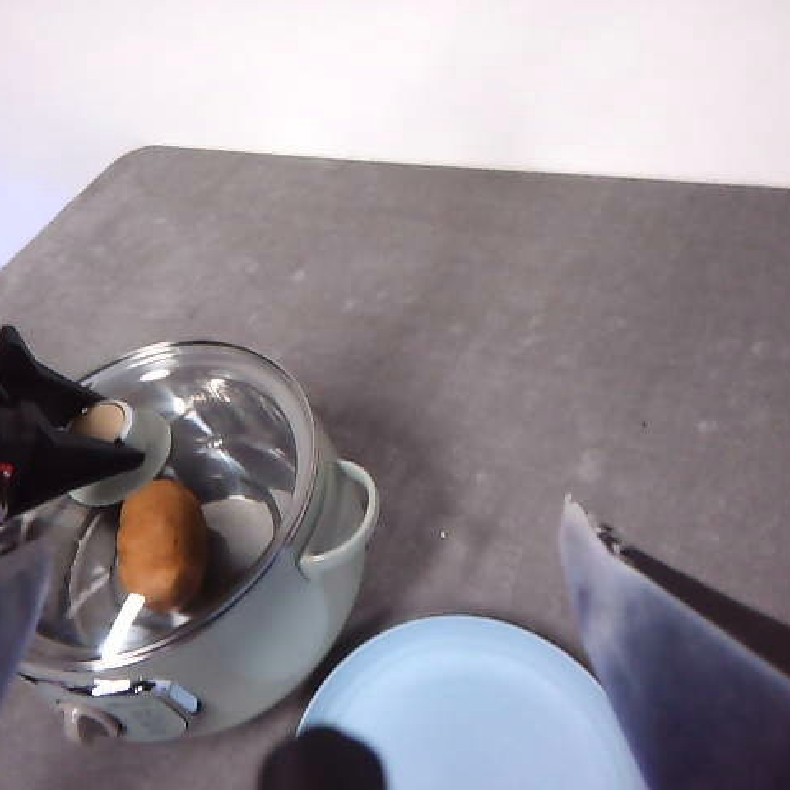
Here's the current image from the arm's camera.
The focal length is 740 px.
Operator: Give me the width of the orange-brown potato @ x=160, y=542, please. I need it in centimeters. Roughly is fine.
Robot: 6
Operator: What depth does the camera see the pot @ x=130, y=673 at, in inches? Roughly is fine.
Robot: 16
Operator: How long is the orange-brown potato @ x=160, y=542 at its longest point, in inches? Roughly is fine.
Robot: 3
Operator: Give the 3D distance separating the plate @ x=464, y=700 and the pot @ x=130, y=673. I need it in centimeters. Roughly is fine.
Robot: 20
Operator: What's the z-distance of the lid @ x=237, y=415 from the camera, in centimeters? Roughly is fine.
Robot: 54
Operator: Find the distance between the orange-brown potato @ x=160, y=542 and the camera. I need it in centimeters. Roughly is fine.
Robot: 47
